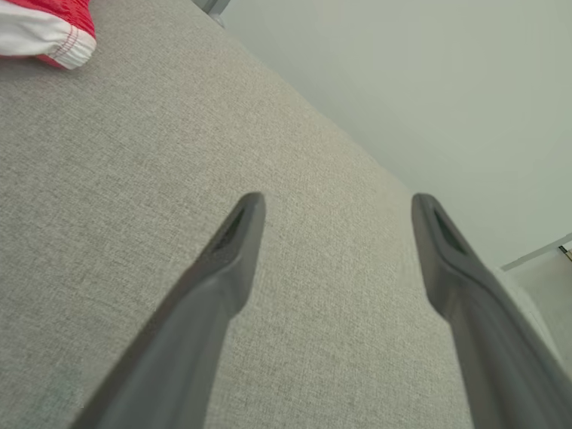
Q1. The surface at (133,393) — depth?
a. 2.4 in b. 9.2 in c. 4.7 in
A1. a. 2.4 in

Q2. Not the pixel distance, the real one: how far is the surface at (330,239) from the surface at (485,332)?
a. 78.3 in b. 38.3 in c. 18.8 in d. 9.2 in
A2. d. 9.2 in

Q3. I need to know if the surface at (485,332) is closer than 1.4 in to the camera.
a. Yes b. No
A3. b. No

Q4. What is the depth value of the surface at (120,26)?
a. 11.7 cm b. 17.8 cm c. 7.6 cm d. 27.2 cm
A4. d. 27.2 cm

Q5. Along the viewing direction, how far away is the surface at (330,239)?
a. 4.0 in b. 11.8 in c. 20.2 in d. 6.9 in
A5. b. 11.8 in

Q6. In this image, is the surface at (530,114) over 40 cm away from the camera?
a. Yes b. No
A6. a. Yes

